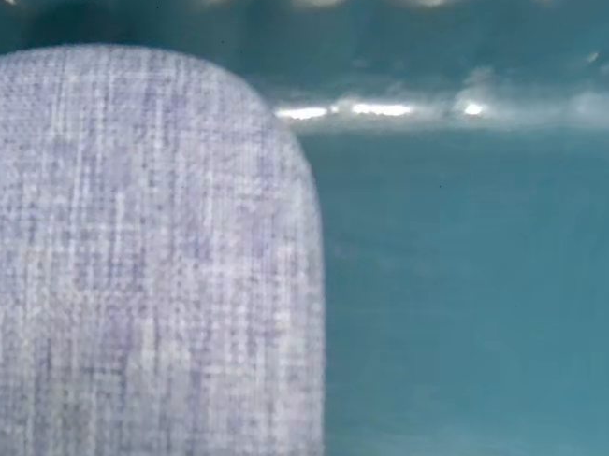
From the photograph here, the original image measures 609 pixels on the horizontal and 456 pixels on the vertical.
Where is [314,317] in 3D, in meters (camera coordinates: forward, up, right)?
(0.076, -0.010, 0.001)

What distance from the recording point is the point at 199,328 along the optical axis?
0.070m

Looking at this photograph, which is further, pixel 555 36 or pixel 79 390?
pixel 555 36

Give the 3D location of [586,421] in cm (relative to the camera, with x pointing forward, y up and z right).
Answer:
(13.5, -3.3, 4.6)

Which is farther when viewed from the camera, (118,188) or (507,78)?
(507,78)

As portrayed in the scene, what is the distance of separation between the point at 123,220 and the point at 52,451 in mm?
25

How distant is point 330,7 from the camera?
10.3 cm

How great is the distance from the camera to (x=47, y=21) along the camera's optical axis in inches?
3.68

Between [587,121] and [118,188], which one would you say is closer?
[118,188]

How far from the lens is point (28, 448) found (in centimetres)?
6.3

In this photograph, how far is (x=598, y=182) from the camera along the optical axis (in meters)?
0.139

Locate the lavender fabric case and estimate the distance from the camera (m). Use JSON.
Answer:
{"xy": [78, 374], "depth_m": 0.065}

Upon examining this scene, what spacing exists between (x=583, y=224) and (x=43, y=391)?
0.105m

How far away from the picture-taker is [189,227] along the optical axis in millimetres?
71

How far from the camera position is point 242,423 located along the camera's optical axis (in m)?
0.069

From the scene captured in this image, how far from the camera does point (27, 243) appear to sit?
0.067m
